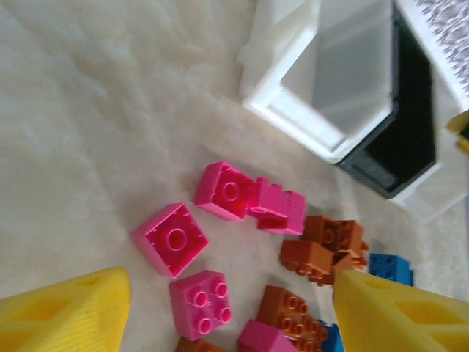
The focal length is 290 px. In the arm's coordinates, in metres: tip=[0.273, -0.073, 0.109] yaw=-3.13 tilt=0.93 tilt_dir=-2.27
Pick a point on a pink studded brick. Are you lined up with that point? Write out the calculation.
Pink studded brick: at (199, 302)
Where the gripper would land if it went straight down: (120, 262)
Gap right in the picture ≈ 0.043 m
Gap up in the picture ≈ -0.023 m
Picture right, in the arm's axes = (cos(yaw), sin(yaw)) = (cos(-3.13), sin(-3.13)) = (-1.000, -0.012)
Picture up, in the arm's axes = (-sin(yaw), cos(yaw)) = (0.012, -1.000)
Move = gap right × picture right + gap up × picture up = 0.043 × (-1.000, -0.012) + (-0.023) × (0.012, -1.000) = (-0.043, 0.022) m
New position = tip + move = (0.273, -0.073) + (-0.043, 0.022) = (0.230, -0.051) m
Distance to move = √((-0.043)² + 0.022²) = 0.048 m
Lined up (within 0.02 m)? 0.048 ≥ 0.02, so no
